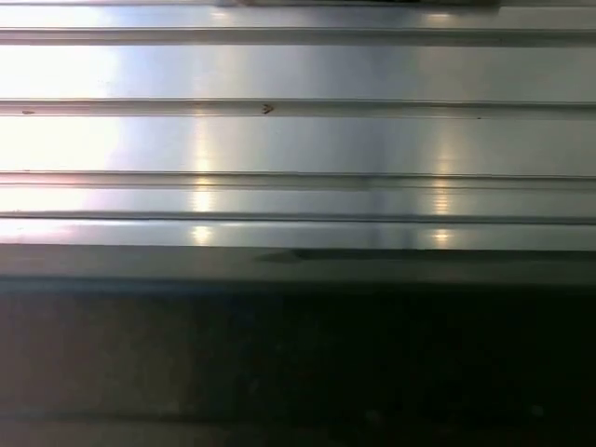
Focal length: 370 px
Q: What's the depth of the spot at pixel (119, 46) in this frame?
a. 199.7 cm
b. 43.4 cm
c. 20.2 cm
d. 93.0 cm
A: c
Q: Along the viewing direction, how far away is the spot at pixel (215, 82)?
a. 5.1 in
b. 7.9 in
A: b
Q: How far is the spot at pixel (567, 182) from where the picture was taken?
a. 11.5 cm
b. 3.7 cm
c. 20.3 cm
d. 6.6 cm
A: c
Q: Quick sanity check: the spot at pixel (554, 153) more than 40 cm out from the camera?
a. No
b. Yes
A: a
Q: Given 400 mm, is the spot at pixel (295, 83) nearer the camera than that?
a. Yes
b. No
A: a
